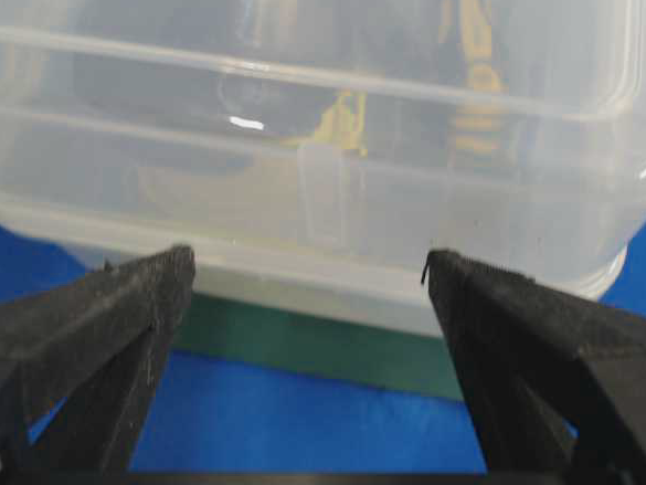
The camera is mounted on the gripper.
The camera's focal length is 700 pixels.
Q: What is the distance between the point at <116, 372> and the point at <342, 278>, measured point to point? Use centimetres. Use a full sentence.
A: The real-world distance between the point at <116, 372> and the point at <342, 278> is approximately 7.4 centimeters.
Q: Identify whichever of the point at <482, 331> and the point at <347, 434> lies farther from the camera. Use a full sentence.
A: Of the point at <482, 331> and the point at <347, 434>, the one with the larger depth is the point at <347, 434>.
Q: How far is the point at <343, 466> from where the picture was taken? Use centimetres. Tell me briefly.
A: The point at <343, 466> is at a depth of 24.2 centimeters.
